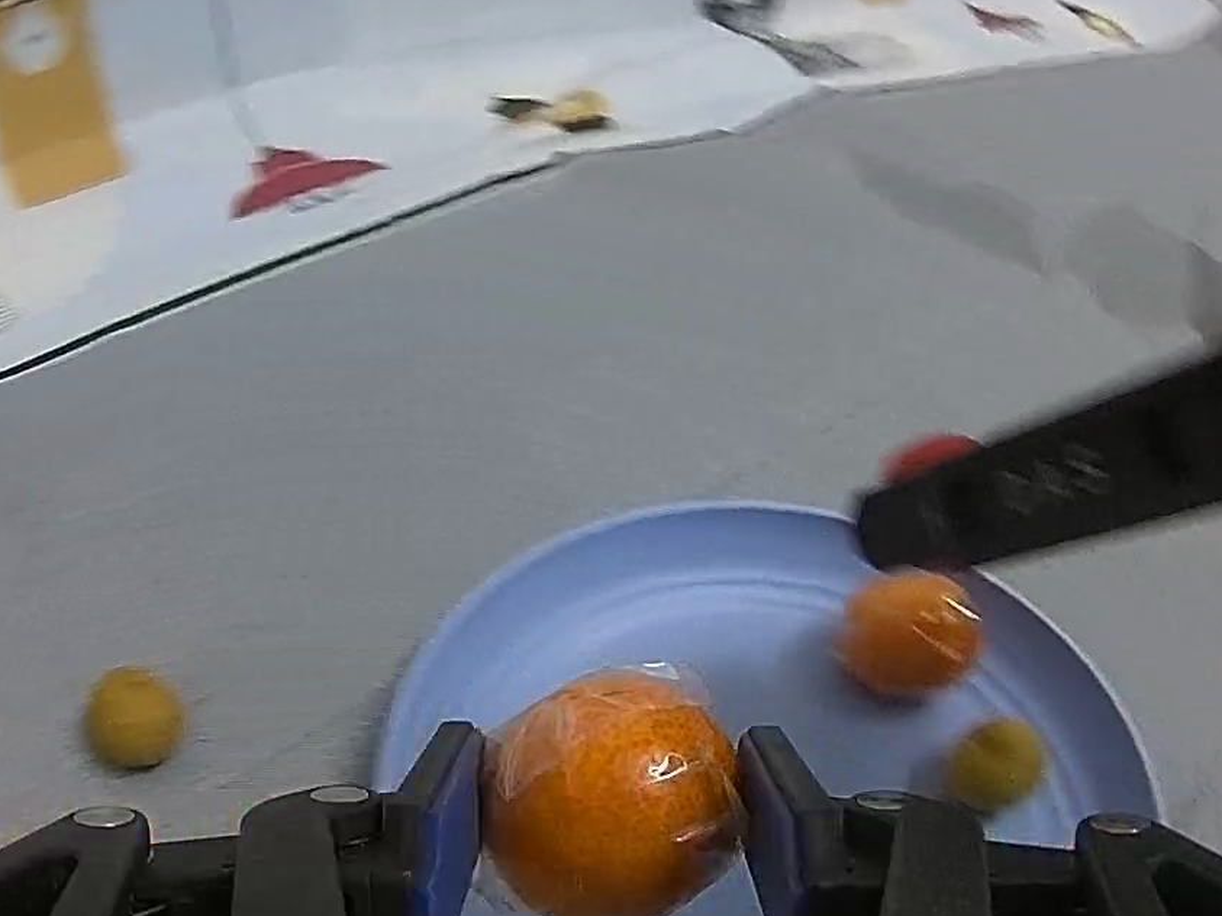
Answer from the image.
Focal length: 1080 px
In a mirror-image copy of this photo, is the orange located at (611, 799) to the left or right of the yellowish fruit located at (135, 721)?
Left.
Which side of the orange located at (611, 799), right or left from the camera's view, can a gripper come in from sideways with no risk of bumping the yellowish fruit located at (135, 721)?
Right.
